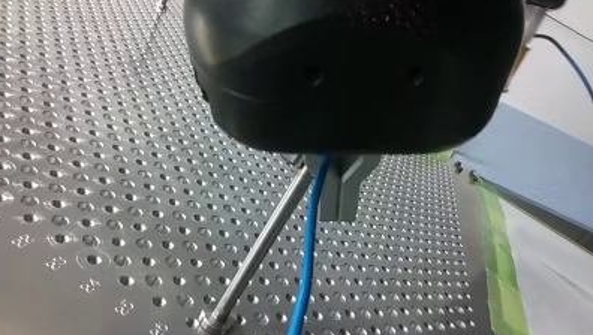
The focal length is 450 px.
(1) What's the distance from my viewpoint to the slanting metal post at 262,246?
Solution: That's 8 inches.
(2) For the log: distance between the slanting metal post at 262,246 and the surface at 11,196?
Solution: Around 6 inches, point to point.
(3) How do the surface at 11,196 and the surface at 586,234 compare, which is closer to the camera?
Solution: The surface at 11,196 is nearer.
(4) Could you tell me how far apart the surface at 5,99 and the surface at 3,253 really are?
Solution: I'd say 6 inches.
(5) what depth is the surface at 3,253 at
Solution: I'd say 8 inches.
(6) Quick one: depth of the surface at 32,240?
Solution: 9 inches from the camera.
